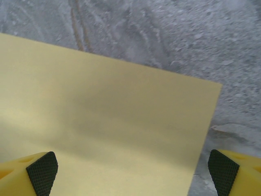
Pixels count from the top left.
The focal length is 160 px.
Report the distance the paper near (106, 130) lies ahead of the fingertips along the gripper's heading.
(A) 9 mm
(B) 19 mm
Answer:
B
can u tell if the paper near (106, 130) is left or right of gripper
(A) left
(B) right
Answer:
A
